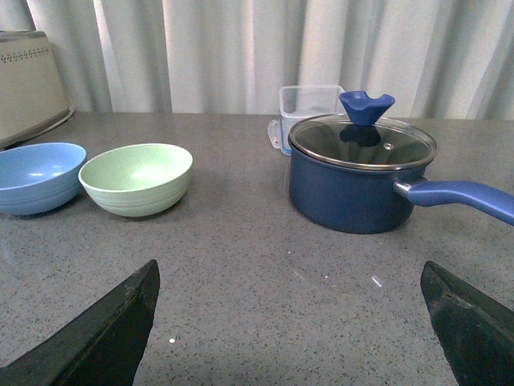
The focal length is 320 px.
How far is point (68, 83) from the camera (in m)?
0.76
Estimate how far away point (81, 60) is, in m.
0.75
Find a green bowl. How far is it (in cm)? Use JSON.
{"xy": [137, 178], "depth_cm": 45.6}
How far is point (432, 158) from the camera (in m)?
0.33
